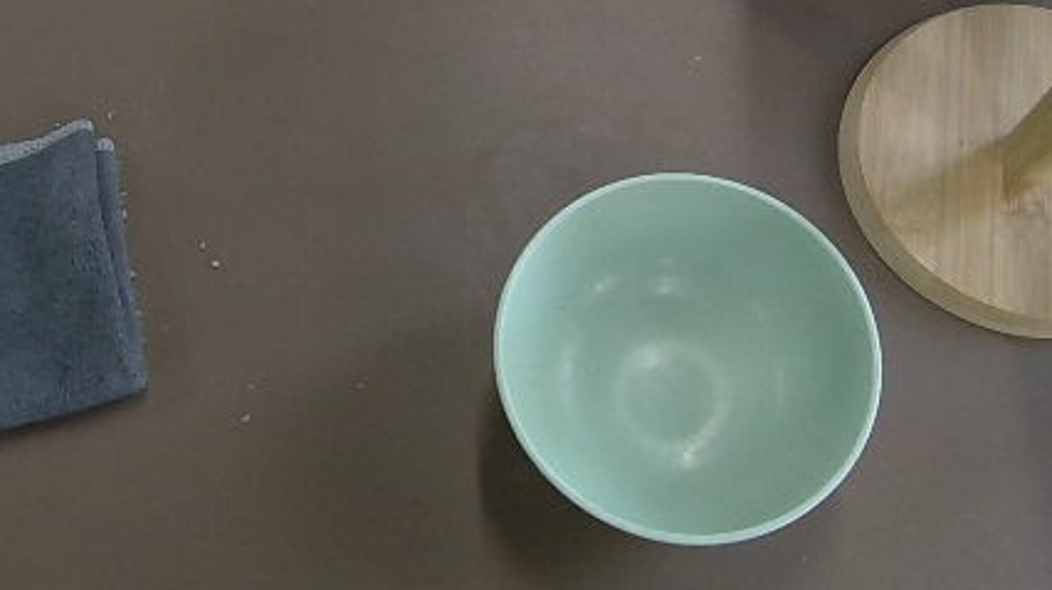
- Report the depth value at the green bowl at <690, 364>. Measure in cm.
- Measured from the camera, the green bowl at <690, 364> is 44 cm away.
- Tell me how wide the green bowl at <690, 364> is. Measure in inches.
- The real width of the green bowl at <690, 364> is roughly 5 in.
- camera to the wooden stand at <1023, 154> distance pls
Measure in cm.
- From the viewpoint of this photo, the wooden stand at <1023, 154> is 45 cm away.
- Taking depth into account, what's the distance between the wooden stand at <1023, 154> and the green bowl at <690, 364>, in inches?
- A string stretched from the wooden stand at <1023, 154> to the green bowl at <690, 364> would measure 6 in.
